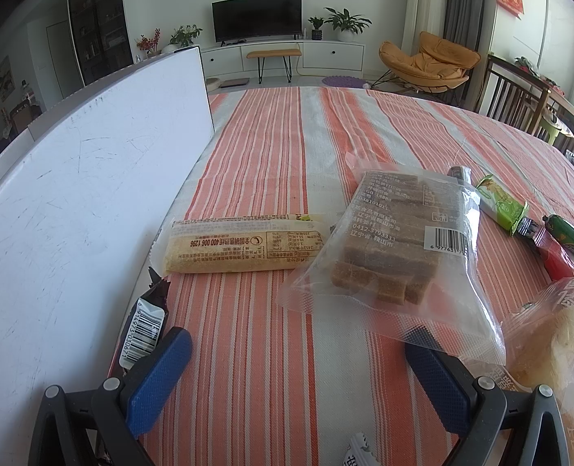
Compare the depth of the point at (171,160) and the point at (302,228); which is closer to the camera? -> The point at (302,228).
Depth of the point at (402,214) from the viewer, in millimeters? -> 120 millimetres.
I need to know which of the point at (389,133) and the point at (105,112) is farther from the camera. -> The point at (389,133).
Relative to the camera, is the point at (152,397) farther off than the point at (330,129)? (Y/N) -> N.
Can you measure the point at (105,112) to the point at (152,397), in millimeters? -> 129 millimetres.
